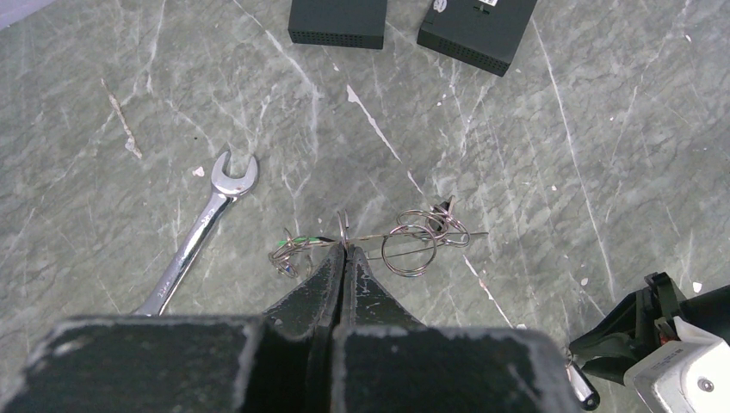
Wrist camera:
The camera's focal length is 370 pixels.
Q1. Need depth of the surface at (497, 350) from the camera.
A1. 0.032m.

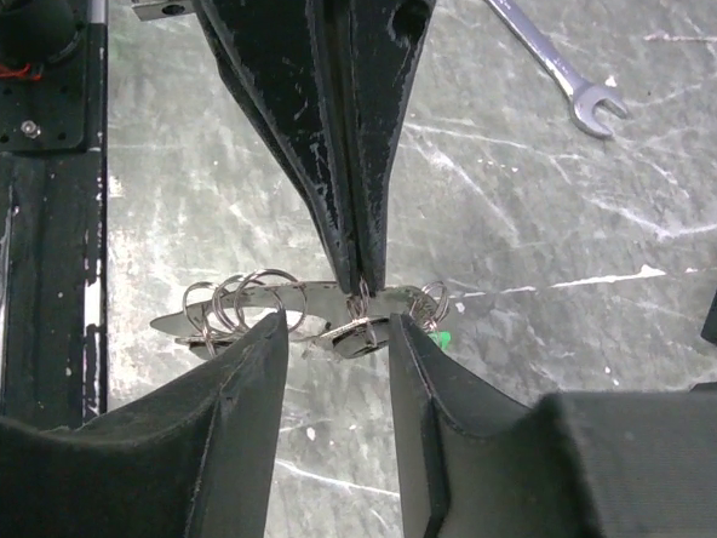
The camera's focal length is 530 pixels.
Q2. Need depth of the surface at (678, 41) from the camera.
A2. 0.492m.

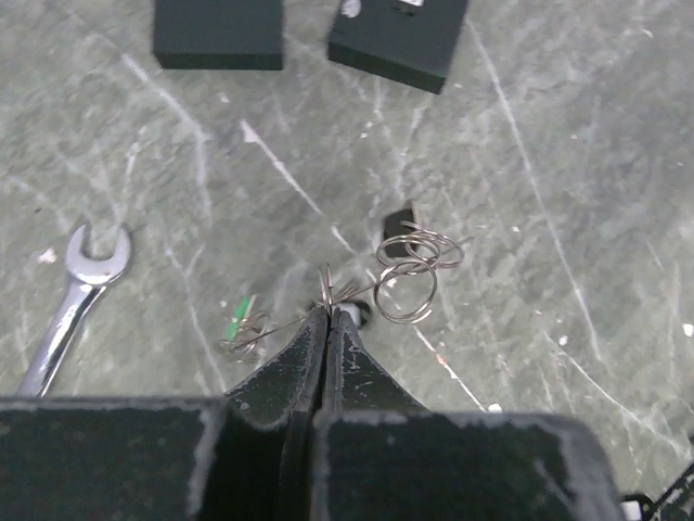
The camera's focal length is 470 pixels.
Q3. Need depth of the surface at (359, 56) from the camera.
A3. 0.376m.

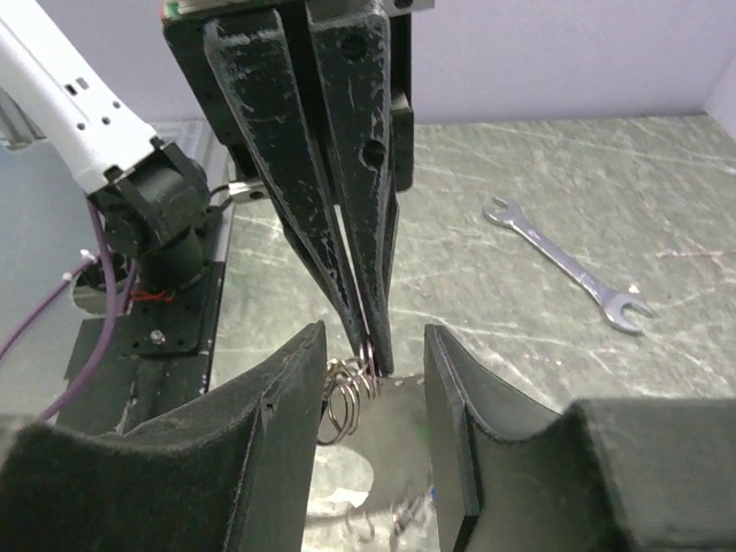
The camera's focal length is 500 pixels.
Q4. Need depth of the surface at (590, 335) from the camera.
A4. 0.481m.

